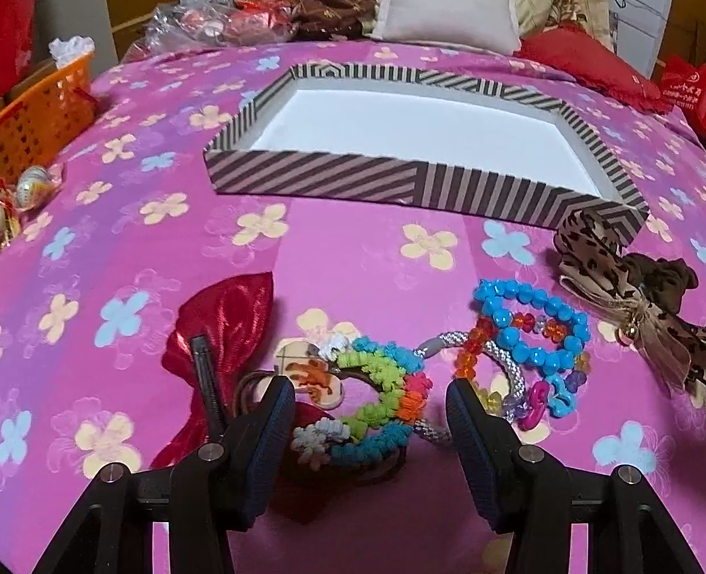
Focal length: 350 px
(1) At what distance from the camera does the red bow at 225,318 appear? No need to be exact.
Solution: 146 mm
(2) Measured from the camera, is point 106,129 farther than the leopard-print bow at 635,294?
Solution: yes
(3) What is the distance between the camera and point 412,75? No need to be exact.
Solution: 350 mm
